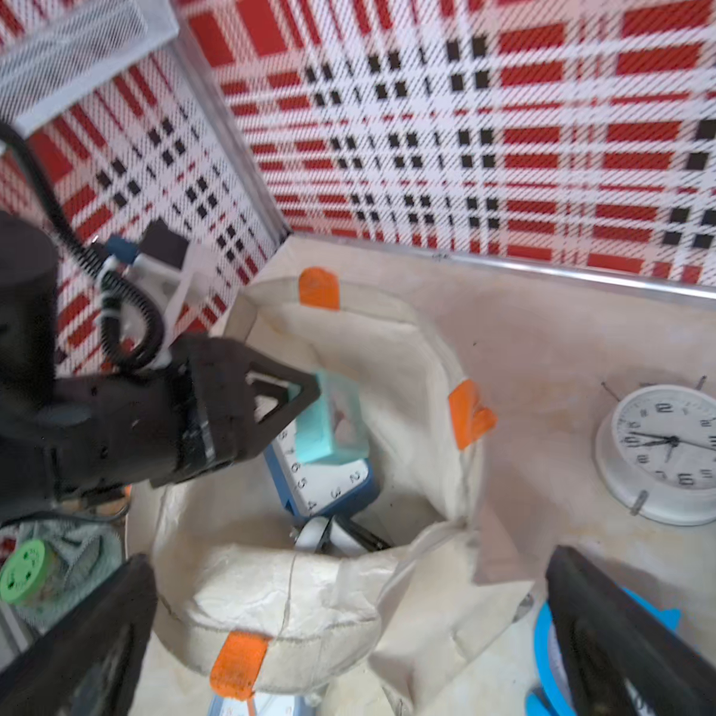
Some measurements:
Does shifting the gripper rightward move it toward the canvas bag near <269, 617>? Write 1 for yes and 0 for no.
0
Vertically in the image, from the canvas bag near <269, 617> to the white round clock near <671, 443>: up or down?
up
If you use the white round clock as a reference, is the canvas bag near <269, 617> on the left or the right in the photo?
left
